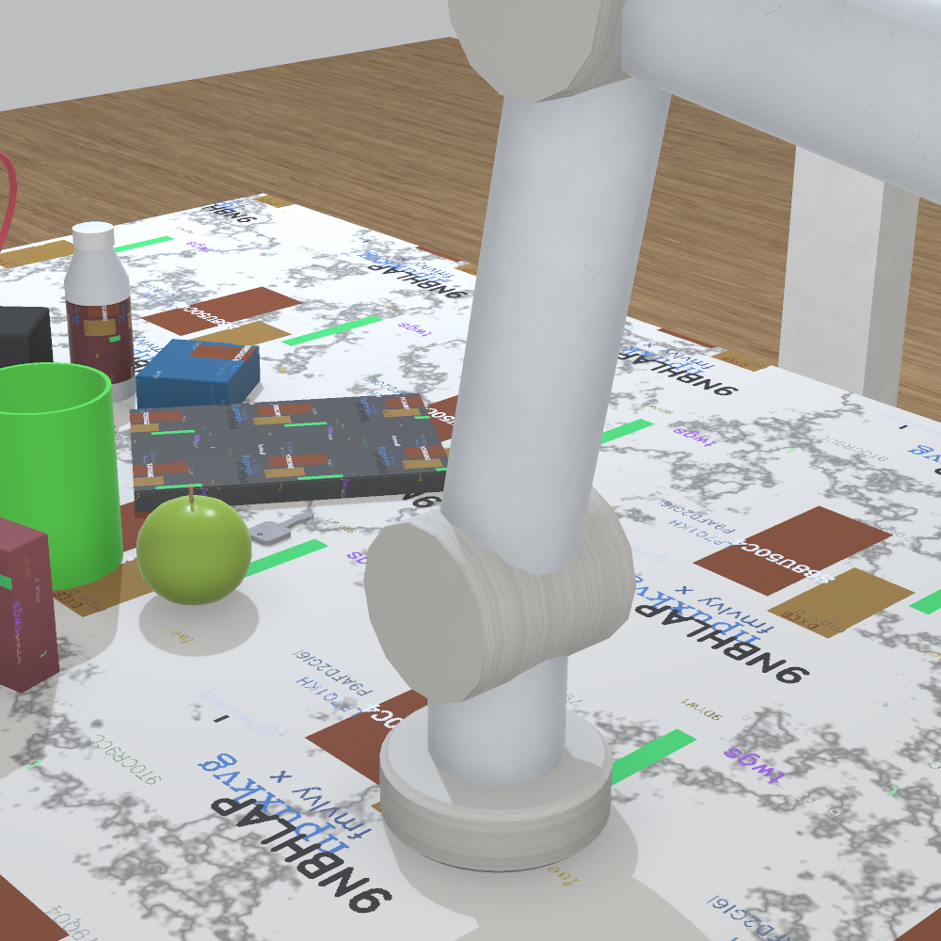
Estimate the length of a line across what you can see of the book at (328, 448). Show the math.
Actual size ≈ 21.2 cm
Endpoints: (133, 460), (440, 442)
Size in the image = √((440 − 133)² + (460 − 442)²) = 308 px
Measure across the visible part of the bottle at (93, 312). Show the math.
Actual size ≈ 4.6 cm
Endpoints: (67, 314), (130, 310)
Size in the image = √((130 − 67)² + (314 − 310)²) = 63 px
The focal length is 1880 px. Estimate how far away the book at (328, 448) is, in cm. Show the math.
Depth = focal length × actual size ÷ size in the image = 1880 × 21.2 ÷ 308 = 129.4 cm
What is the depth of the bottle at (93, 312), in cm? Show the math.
Depth = focal length × actual size ÷ size in the image = 1880 × 4.6 ÷ 63 = 137.3 cm
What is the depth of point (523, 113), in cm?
73.6
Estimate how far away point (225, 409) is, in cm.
136.9
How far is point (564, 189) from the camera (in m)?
0.740
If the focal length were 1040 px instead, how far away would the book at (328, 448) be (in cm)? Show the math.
Depth = focal length × actual size ÷ size in the image = 1040 × 21.2 ÷ 308 = 71.6 cm
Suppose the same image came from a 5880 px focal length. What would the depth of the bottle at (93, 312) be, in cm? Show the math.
Depth = focal length × actual size ÷ size in the image = 5880 × 4.6 ÷ 63 = 429.3 cm
